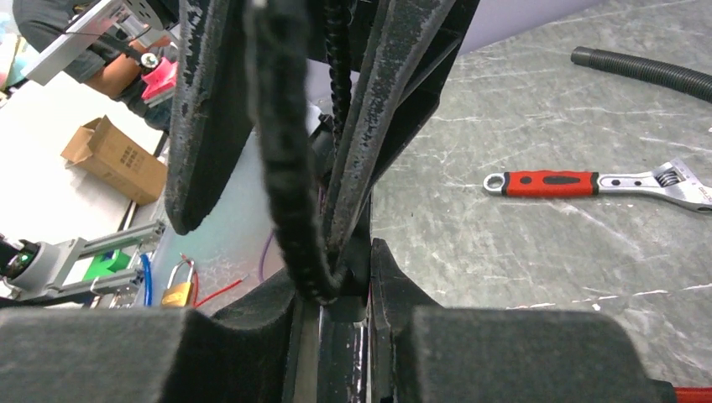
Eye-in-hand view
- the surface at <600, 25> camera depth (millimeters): 587
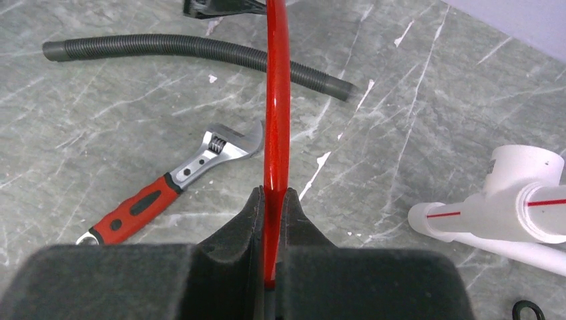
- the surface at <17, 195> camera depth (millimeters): 347
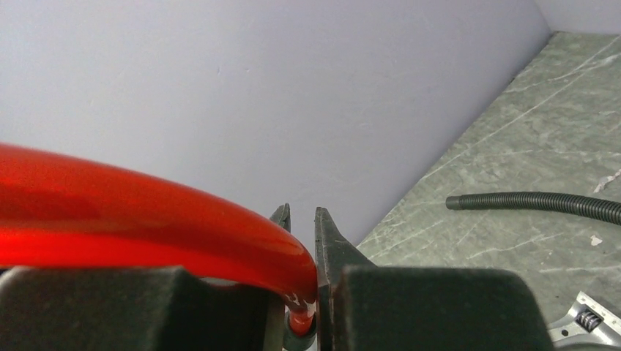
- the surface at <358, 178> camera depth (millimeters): 694
